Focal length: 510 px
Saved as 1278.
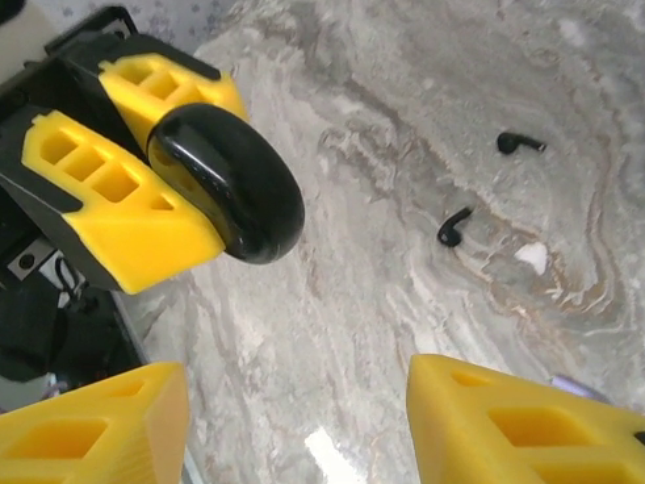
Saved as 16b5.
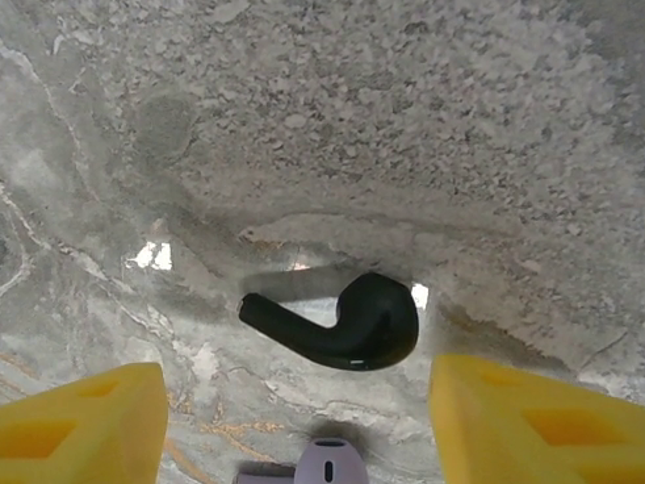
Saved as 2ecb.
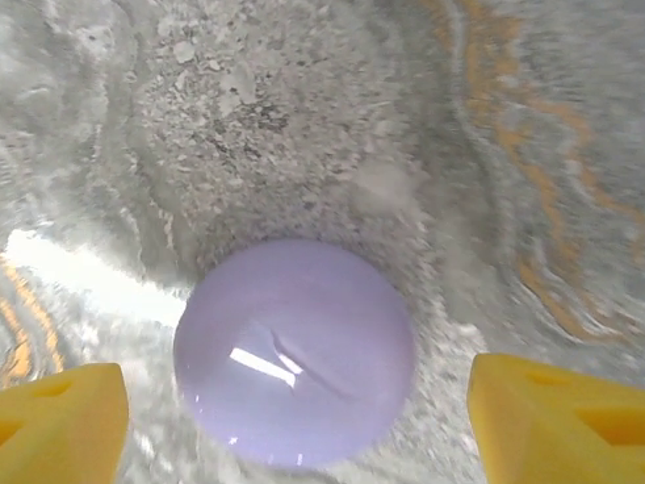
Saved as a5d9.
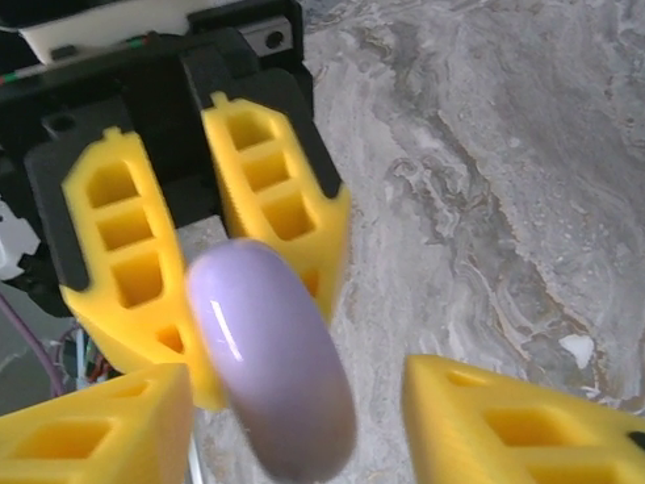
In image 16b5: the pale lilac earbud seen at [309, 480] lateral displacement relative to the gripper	Right 3 millimeters
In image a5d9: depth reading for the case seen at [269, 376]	84 millimeters
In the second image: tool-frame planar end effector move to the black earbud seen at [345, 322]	Right 9 millimeters, up 8 millimeters
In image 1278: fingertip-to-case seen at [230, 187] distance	50 millimeters
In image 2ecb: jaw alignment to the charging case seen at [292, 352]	Left 1 millimeter, up 3 millimeters
